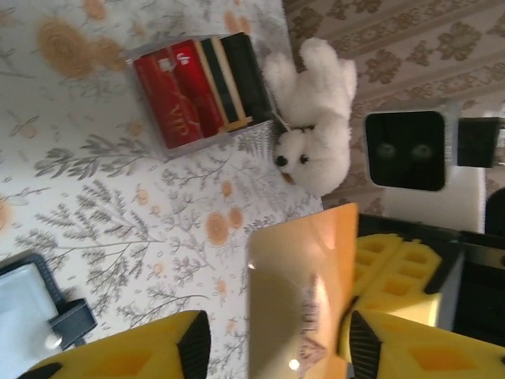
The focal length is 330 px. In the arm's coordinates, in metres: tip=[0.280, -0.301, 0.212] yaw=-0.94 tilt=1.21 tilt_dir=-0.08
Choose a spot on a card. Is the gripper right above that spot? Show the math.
Card: pixel (296, 314)
Where the gripper would land: (280, 324)
Gap right in the image ~ 0.002 m
Gap up in the image ~ 0.002 m
Image right, in the arm's axes = (cos(yaw), sin(yaw)) = (cos(-0.94), sin(-0.94)) = (0.590, -0.808)
Image up, in the arm's axes = (-sin(yaw), cos(yaw)) = (0.808, 0.590)
Move = gap right * image right + gap up * image up = 0.002 * (0.590, -0.808) + 0.002 * (0.808, 0.590) = (0.003, 0.000) m
New position = tip + move = (0.280, -0.301) + (0.003, 0.000) = (0.283, -0.301) m
Distance to move = sqrt(0.003**2 + 0.000**2) = 0.003 m
Lined up (within 0.02 m)? 0.003 < 0.02, so yes
